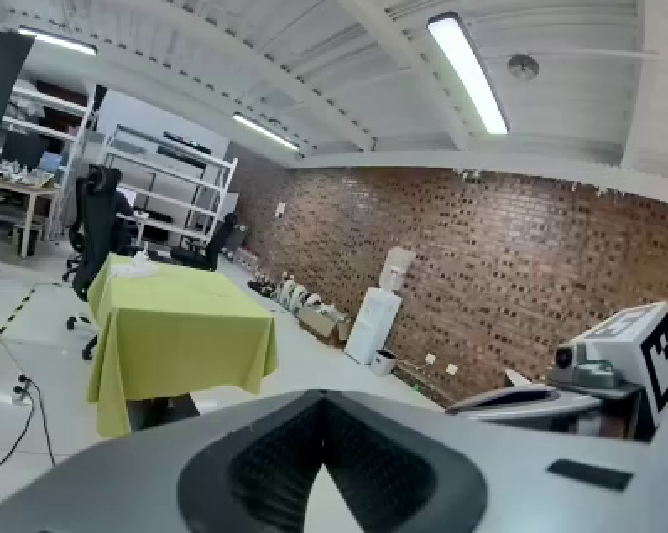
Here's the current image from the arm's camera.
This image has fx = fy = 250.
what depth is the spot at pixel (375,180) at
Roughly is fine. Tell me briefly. About 3.5 meters.
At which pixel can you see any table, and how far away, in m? (183,319), 0.7 meters
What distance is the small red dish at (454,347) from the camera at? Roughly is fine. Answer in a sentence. I don't see the small red dish anywhere in the frame.
